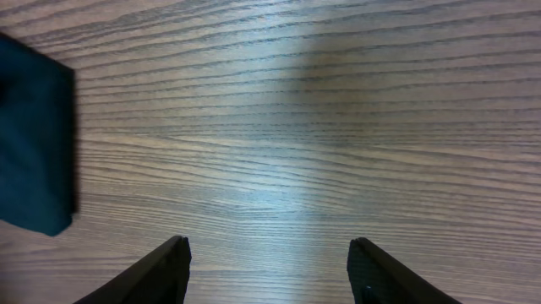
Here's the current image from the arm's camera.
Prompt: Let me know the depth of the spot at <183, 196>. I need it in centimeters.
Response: 28.2 centimeters

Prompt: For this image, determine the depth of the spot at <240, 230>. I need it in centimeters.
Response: 29.0 centimeters

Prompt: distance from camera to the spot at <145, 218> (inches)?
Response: 12.0 inches

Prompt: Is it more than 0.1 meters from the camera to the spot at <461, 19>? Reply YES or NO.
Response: YES

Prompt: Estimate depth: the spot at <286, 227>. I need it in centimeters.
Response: 27.9 centimeters

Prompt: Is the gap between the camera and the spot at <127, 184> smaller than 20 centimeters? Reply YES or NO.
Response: NO

